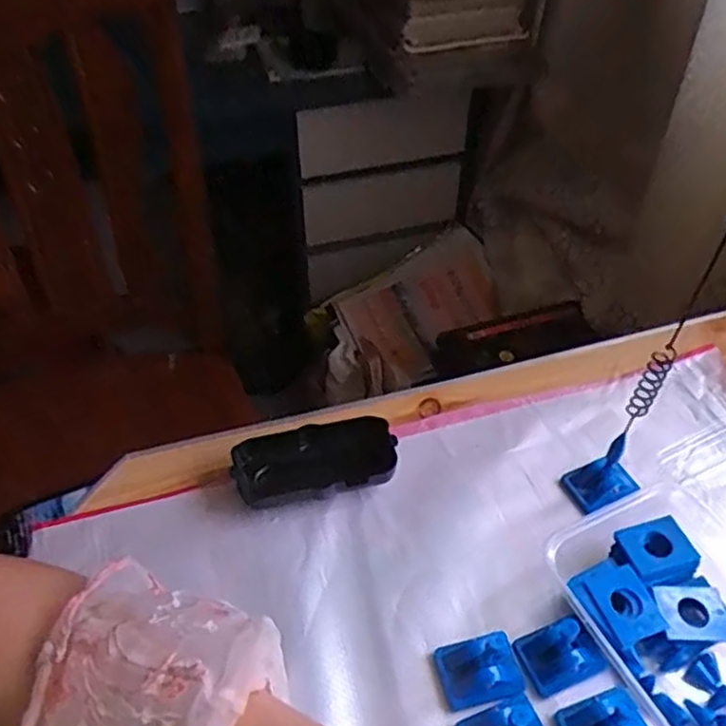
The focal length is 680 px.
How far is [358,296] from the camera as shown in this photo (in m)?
1.300

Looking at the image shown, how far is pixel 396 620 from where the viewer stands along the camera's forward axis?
1.335 feet

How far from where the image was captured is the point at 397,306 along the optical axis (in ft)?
4.258

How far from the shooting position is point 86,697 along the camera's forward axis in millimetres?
307

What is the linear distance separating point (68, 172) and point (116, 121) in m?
0.168

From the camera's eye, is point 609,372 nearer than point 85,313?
Yes

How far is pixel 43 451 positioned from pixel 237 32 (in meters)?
0.818

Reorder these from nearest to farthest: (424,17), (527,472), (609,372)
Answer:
(527,472), (609,372), (424,17)

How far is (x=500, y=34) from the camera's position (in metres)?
1.092

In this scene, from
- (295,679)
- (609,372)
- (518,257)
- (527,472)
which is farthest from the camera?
(518,257)

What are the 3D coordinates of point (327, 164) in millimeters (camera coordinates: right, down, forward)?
(-61, -338, 1156)

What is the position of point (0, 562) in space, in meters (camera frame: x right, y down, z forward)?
(-0.196, 0.108, 0.365)

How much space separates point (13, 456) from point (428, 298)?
0.825 m

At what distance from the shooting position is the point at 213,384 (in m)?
1.261

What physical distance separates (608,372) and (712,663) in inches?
9.14

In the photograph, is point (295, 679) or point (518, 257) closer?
point (295, 679)

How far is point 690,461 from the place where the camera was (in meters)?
0.486

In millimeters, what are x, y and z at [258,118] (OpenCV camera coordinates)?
(-167, -394, 1092)

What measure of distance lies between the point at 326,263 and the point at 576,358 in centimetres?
75.2

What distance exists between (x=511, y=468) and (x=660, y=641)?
14.3 centimetres

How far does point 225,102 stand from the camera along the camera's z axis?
1.052 metres

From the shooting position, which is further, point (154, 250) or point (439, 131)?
point (439, 131)

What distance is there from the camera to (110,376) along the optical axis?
1.136 m
